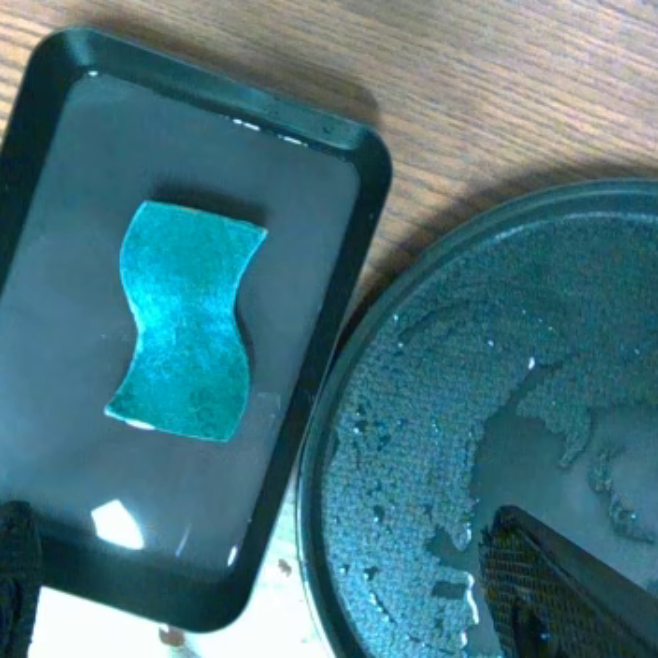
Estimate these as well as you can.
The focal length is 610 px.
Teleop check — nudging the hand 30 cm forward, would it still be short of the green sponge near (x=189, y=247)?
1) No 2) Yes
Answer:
1
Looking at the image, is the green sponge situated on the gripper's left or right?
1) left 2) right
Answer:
1
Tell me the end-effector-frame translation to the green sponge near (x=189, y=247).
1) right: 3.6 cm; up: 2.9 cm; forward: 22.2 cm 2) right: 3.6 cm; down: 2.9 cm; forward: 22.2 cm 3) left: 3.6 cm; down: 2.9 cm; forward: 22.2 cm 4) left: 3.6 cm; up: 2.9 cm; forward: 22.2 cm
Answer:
3
